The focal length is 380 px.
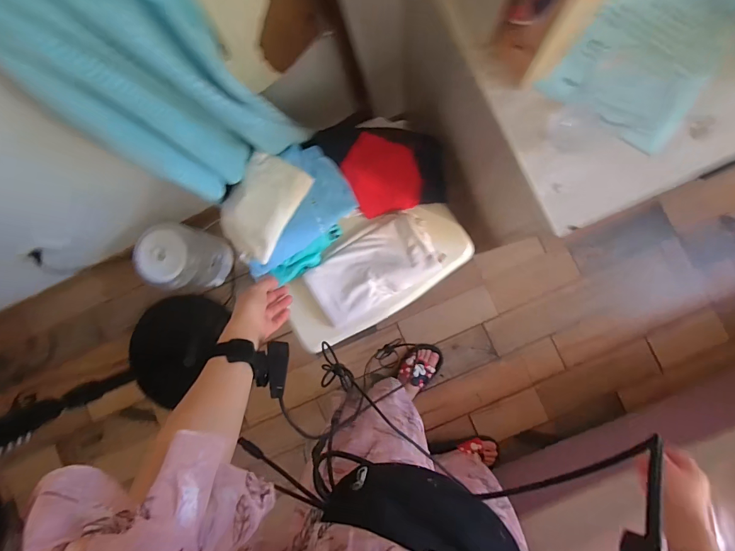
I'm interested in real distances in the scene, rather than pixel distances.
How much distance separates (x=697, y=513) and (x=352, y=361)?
0.891 meters

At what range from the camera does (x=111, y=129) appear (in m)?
0.551

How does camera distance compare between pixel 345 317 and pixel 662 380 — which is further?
pixel 662 380

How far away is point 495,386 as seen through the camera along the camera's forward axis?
1.197 meters

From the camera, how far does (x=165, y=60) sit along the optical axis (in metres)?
0.456

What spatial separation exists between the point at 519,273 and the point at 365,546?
1.007 metres

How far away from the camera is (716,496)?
0.688 m

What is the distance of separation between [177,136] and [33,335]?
1293 millimetres

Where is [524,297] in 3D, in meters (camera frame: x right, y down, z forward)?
(0.496, 0.070, 1.207)

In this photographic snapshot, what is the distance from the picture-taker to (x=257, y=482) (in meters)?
0.306

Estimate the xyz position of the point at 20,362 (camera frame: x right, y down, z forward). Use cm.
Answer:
(-130.1, 32.6, 147.1)

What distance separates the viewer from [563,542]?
72.7 cm

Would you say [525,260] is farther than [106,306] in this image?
No

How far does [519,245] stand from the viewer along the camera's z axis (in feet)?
3.907

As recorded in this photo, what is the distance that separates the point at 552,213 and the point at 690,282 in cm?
100.1

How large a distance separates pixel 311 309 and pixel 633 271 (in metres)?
1.010

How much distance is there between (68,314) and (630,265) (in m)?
1.904

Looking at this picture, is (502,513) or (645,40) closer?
(645,40)

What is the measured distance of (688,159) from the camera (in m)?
0.462

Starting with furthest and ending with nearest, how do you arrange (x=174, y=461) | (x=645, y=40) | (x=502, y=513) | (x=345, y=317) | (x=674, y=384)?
(x=674, y=384), (x=345, y=317), (x=502, y=513), (x=645, y=40), (x=174, y=461)

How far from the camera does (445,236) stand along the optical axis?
0.827 meters

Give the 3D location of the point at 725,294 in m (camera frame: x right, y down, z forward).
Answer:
(1.106, 0.058, 1.169)

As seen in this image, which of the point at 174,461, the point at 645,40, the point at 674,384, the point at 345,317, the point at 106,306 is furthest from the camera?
the point at 106,306
